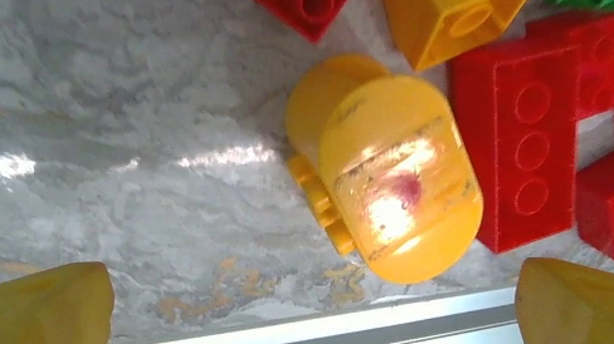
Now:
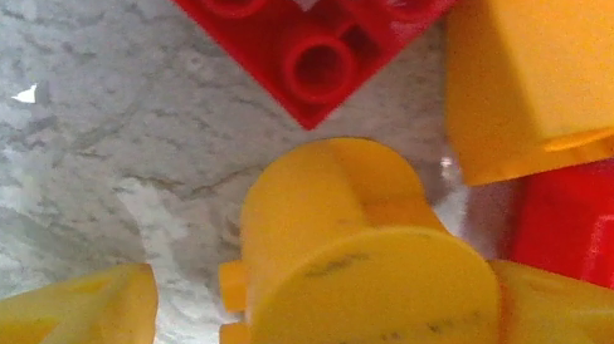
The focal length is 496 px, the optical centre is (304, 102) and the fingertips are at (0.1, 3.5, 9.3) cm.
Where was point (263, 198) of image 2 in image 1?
[293, 104]
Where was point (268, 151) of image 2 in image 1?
[287, 77]
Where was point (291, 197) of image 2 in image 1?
[314, 91]
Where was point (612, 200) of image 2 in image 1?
[499, 56]
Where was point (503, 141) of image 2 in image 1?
[425, 28]
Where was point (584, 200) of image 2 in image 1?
[485, 62]
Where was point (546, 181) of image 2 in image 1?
[462, 59]
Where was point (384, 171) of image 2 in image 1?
[362, 68]
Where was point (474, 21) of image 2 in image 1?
out of view
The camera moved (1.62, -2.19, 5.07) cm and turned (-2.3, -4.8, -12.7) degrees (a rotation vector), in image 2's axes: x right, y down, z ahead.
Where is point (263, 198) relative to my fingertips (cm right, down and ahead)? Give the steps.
Same point in image 1: (293, 104)
Lens distortion: small
Without the rotation = (293, 104) rotated by (2.3, 4.8, 12.7) degrees = (336, 86)
Disparity in y = 86 - 198 = -112 px
Pixels from centre = 86 - 102 = -16 px
Depth = (focal length * move down - pixels from centre * move ahead) / disparity = (496 * (-2.19) - (-16) * 5.07) / (-112) = (-1086.24 - (-81.12)) / (-112) = -1005.12 / (-112) = 9.0 cm
Right of the camera = (x - centre x) * depth / focal length = (263 - 304) * 9.0 / 496 = -0.7 cm
Down from the camera = (y - centre y) * depth / focal length = (198 - 102) * 9.0 / 496 = 1.7 cm
From the fingertips = (right, down, depth) - fingertips = (-0.7, 1.7, 9.0) - (0.1, 3.5, 9.3) = (-0.8, -1.8, -0.3) cm
Is that point where the fingertips would close? maybe
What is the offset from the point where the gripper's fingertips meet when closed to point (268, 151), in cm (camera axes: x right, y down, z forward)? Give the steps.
Same point in image 1: (287, 77)
Lens distortion: small
Without the rotation = (287, 77) rotated by (2.3, 4.8, 12.7) degrees = (336, 59)
Disparity in y = 59 - 151 = -92 px
Pixels from centre = 59 - 102 = -43 px
Depth = (focal length * move down - pixels from centre * move ahead) / disparity = (496 * (-2.19) - (-43) * 5.07) / (-92) = (-1086.24 - (-218.01)) / (-92) = -868.23 / (-92) = 9.4 cm
Right of the camera = (x - centre x) * depth / focal length = (268 - 304) * 9.4 / 496 = -0.7 cm
Down from the camera = (y - centre y) * depth / focal length = (151 - 102) * 9.4 / 496 = 0.9 cm
From the fingertips = (right, down, depth) - fingertips = (-0.7, 0.9, 9.4) - (0.1, 3.5, 9.3) = (-0.8, -2.6, 0.1) cm
Is that point where the fingertips would close? no
